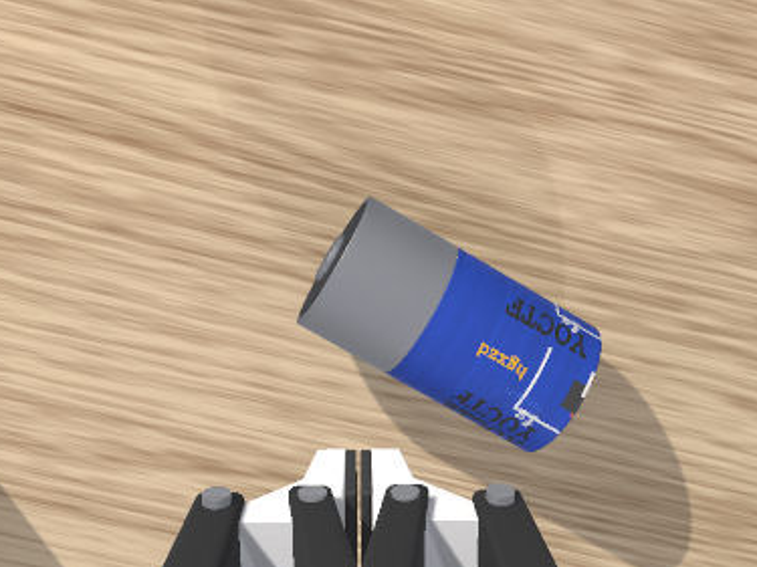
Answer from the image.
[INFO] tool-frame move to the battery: 2.0 cm right, then 2.3 cm up, then 3.2 cm forward.
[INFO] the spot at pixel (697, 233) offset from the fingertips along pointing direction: 6.1 cm.
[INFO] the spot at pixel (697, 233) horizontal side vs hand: Right.
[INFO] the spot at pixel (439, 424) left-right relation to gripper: Right.
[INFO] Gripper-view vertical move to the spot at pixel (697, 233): Up.
